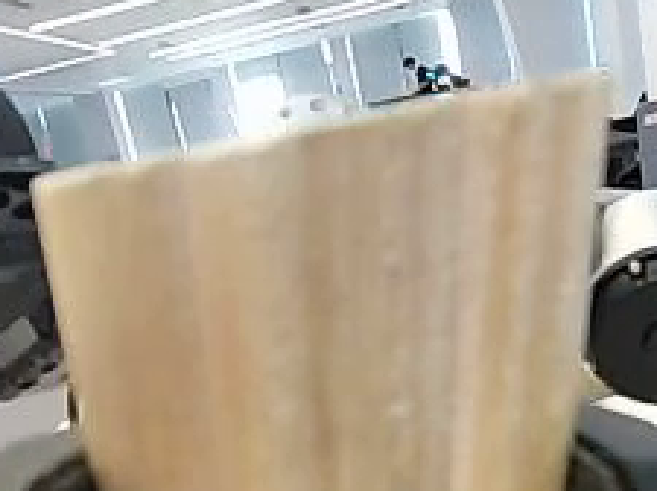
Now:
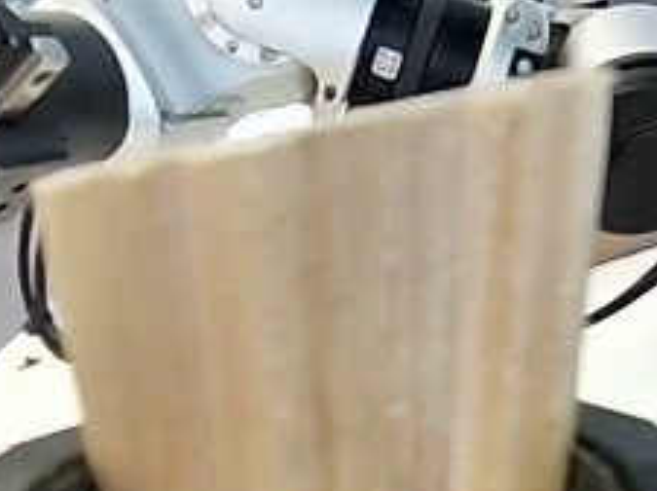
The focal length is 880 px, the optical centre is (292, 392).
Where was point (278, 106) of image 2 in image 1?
hidden
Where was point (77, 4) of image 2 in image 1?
hidden
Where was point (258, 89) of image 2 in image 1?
hidden
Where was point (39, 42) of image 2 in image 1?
hidden
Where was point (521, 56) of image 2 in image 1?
hidden
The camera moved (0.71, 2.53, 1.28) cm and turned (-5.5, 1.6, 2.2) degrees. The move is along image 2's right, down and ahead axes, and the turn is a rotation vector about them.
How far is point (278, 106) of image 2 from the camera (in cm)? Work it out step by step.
Match in image 1: hidden, so can't triangulate
Estimated depth ≈ 34.1 cm
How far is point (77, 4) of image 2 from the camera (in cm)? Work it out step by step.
Match in image 1: hidden, so can't triangulate
Estimated depth ≈ 31.7 cm
